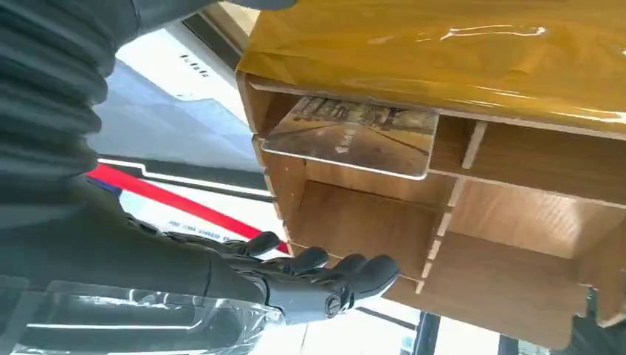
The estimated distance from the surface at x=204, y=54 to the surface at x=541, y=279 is twenty-seven centimetres.
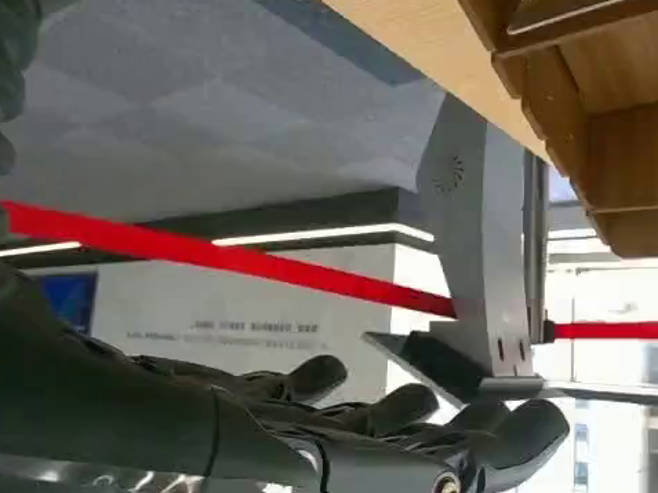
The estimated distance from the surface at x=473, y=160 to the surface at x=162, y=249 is seventy-nine centimetres.
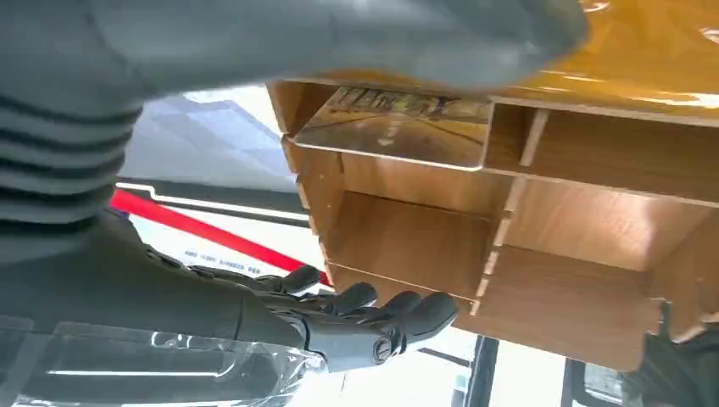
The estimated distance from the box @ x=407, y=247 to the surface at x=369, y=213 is four centimetres.
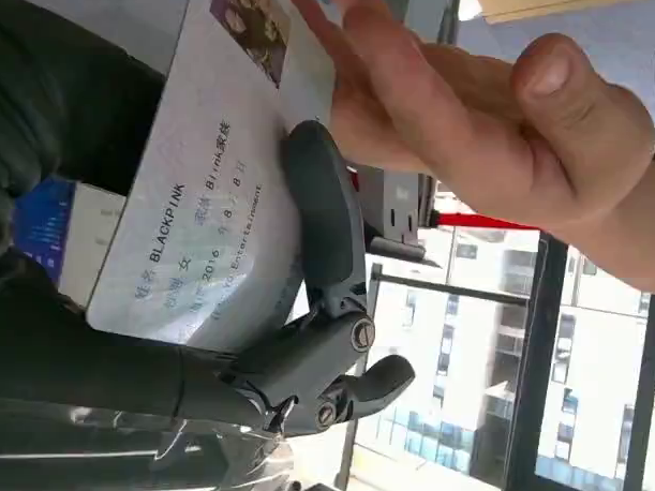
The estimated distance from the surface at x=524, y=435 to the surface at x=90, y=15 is three hundred sixty-three centimetres.
